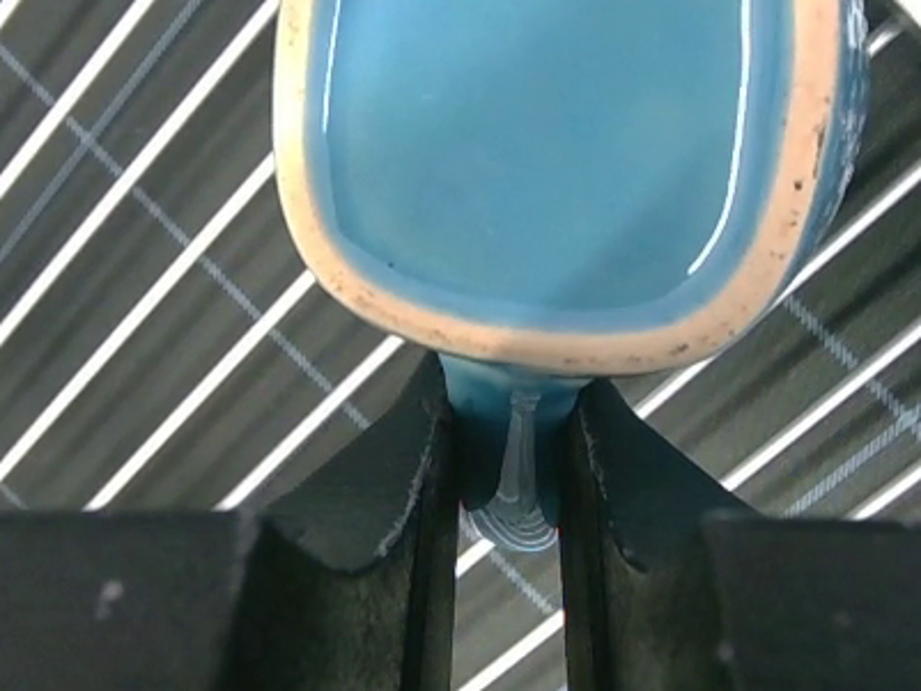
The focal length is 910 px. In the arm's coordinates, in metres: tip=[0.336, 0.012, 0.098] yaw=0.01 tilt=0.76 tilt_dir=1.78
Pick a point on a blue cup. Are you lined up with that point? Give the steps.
Blue cup: at (561, 83)
Going straight down, the gripper lands at: (574, 282)
Offset right in the image ≈ 0.015 m
Offset up in the image ≈ 0.044 m
Image right, in the arm's axes = (cos(yaw), sin(yaw)) = (cos(0.01), sin(0.01)) = (1.000, 0.010)
Image up, in the arm's axes = (-sin(yaw), cos(yaw)) = (-0.010, 1.000)
Move = offset right · image right + offset up · image up = 0.015 · (1.000, 0.010) + 0.044 · (-0.010, 1.000) = (0.015, 0.044) m
New position = tip + move = (0.336, 0.012) + (0.015, 0.044) = (0.351, 0.056) m
Length of the move = √(0.015² + 0.044²) = 0.046 m
Lined up (within 0.02 m)? 0.046 ≥ 0.02, so no
